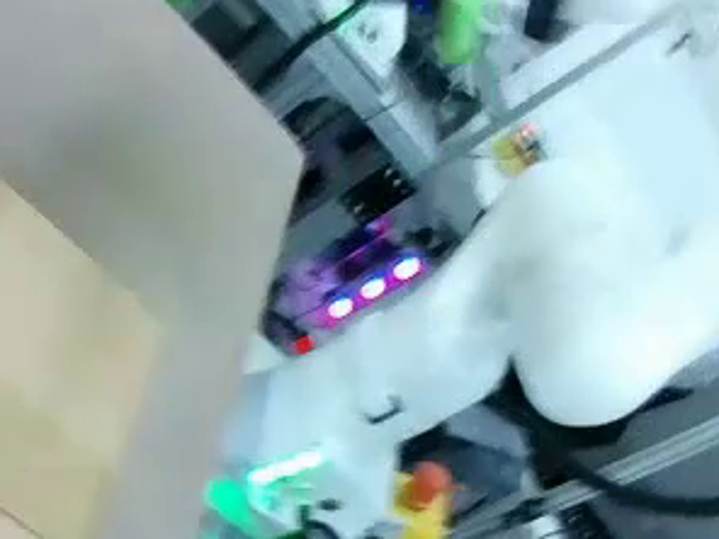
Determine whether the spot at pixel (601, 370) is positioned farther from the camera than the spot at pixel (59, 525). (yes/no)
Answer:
Yes
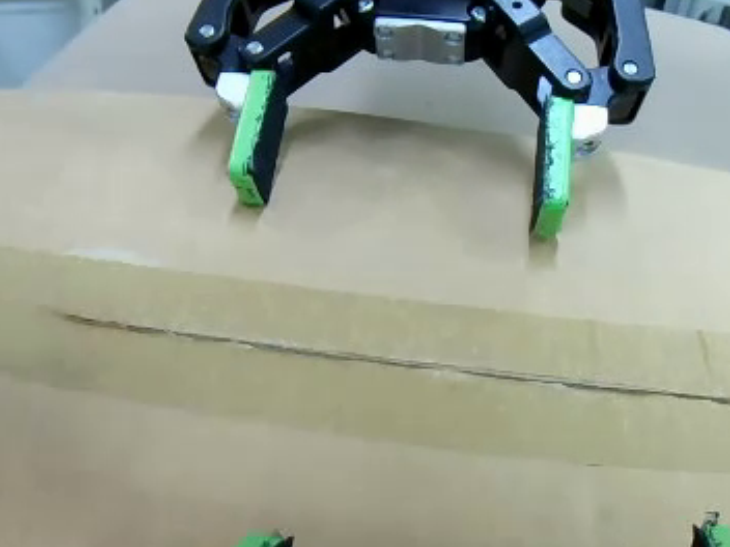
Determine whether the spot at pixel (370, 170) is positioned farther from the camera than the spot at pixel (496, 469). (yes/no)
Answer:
Yes
